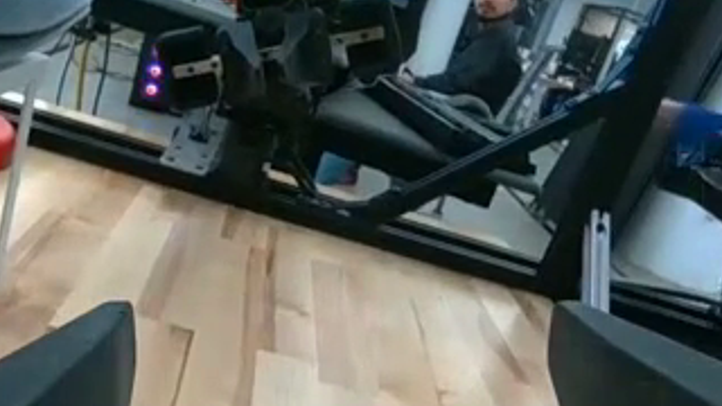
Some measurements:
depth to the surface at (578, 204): 806 mm
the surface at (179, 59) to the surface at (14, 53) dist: 252 mm
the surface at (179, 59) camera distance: 571 mm
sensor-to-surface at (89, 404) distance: 84 mm
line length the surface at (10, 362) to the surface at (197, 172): 637 mm
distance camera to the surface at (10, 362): 80 mm
